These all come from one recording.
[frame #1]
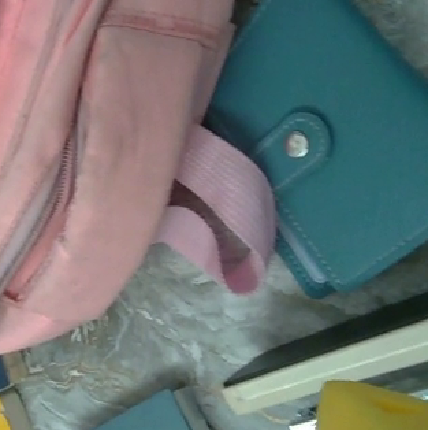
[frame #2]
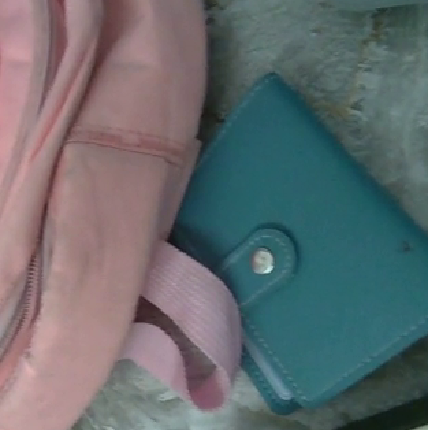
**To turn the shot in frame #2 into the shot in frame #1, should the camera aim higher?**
No.

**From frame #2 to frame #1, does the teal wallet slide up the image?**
Yes.

